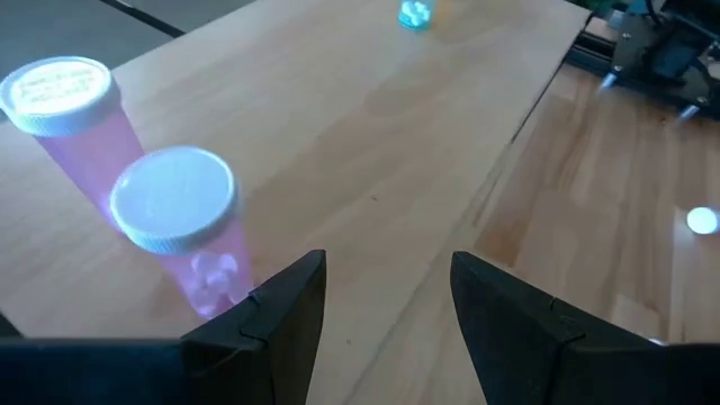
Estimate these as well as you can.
The extra depth of the surface at (433, 24) over the surface at (519, 285) is 18.4 cm.
The extra depth of the surface at (585, 33) over the surface at (105, 230) is 42.6 cm.
The extra depth of the surface at (579, 212) over the surface at (242, 305) is 30.5 cm.
Measured in 3D, the distance from the surface at (585, 33) to the surface at (519, 285) is 64.9 cm.
In camera coordinates, the surface at (215, 95) has a depth of 19.3 cm.
The real-world distance between the surface at (579, 212) and the surface at (105, 230) is approximately 40.1 cm.
